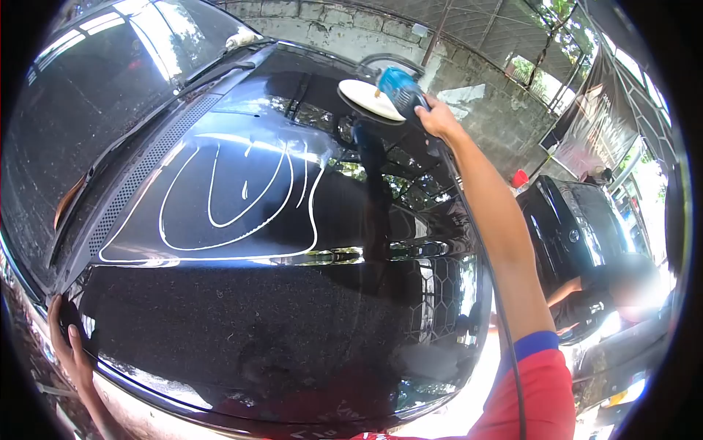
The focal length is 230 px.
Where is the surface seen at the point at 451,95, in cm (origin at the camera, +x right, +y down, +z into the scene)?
(122.9, -138.9, 197.5)

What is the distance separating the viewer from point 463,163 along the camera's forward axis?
30.8 centimetres

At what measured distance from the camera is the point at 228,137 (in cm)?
36.8

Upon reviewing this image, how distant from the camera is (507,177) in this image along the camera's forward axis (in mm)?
2662

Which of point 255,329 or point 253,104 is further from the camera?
point 253,104

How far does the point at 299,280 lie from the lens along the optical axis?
0.282 meters

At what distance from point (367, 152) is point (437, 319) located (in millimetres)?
657

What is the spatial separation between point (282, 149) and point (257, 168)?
0.066 metres

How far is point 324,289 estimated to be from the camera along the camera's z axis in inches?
11.33

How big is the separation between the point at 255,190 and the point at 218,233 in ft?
0.303

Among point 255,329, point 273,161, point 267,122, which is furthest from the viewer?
point 267,122

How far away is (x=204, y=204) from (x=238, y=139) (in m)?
0.155

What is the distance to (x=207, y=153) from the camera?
33.4cm

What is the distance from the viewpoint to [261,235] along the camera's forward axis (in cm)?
30.5

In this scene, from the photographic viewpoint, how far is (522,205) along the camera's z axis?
1.428 metres

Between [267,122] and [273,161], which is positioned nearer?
[273,161]

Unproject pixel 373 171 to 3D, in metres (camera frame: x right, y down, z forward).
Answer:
(0.091, -0.134, 0.591)

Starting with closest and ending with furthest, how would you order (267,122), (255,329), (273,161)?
(255,329) < (273,161) < (267,122)

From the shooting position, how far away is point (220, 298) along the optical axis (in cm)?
23.3

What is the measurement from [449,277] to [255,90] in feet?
3.063

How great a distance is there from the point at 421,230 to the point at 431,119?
123.2 centimetres

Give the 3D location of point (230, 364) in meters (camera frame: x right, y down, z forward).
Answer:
(-0.127, 0.167, 0.200)
